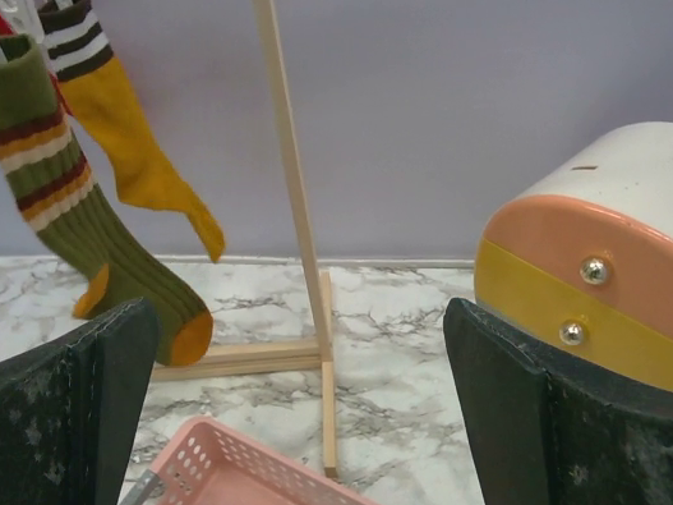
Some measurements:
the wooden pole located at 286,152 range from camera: 39.0 cm
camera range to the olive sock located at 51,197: 34.3 cm
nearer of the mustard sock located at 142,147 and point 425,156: the mustard sock located at 142,147
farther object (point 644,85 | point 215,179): point 215,179
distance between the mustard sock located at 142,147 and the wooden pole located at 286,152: 17.8 cm
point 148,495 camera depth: 45.8 cm
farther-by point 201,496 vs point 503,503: 39.1 cm
